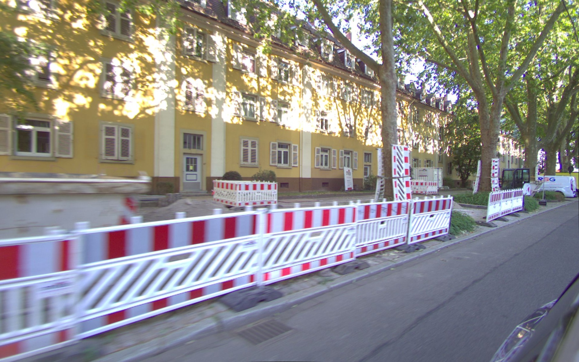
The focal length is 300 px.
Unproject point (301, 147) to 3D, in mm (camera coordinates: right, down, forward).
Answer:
(1179, -2142, 22584)

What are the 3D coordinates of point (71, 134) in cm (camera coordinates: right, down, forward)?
(-961, -186, 1342)

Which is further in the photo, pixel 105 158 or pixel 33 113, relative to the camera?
pixel 105 158

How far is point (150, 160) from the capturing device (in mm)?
15694

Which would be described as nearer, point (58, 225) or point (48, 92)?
point (58, 225)

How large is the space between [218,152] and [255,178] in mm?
2670

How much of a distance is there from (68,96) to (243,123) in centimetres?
924

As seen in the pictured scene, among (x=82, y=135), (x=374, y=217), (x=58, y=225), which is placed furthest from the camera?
(x=82, y=135)

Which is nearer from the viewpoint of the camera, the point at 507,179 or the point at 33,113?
the point at 33,113

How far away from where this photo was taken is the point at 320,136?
79.1 feet

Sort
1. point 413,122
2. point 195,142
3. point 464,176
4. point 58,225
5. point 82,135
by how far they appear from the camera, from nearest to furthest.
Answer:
point 58,225
point 82,135
point 195,142
point 413,122
point 464,176

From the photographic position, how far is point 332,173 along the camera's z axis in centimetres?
2512

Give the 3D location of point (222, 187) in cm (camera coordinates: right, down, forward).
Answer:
(-280, 42, 1323)

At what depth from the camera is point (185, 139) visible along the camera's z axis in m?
19.8

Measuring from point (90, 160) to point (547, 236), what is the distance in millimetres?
17379

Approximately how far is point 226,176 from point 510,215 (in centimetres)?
1359

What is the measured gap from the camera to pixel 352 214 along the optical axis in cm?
514

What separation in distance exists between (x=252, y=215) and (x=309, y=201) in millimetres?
5911

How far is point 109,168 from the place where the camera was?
47.5 ft

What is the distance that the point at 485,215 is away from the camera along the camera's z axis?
39.3 feet

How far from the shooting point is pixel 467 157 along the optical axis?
39.1 metres

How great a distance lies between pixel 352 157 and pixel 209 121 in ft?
46.2

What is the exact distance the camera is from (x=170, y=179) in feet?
52.8
